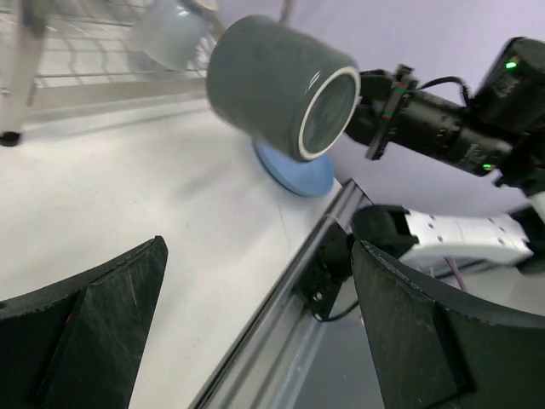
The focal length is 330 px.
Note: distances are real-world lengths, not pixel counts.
The estimated distance from the point at [330, 169] to the point at [64, 183] is 49cm.
The estimated distance from the point at [365, 83] to the point at [264, 54] is 11cm.
From the viewpoint of this photo, the point at [82, 12] is 47cm away.
The point at [468, 300] is at a depth of 8cm.
The point at [64, 183] appears at a camera distance of 34cm.
Measured from the camera, the point at [264, 54] is 22cm away.
